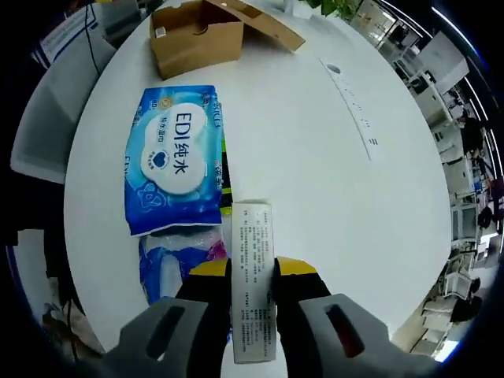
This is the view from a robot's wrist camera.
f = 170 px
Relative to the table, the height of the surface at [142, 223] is 43mm.
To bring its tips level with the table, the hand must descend 60mm.
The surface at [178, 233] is 40mm above the table.
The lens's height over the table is 194mm.
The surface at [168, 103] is 40mm above the table.
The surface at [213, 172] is 35mm above the table.
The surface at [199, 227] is 35mm above the table.
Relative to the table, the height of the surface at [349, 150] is 0mm.
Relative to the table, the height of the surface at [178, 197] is 37mm.
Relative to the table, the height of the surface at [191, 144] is 38mm.
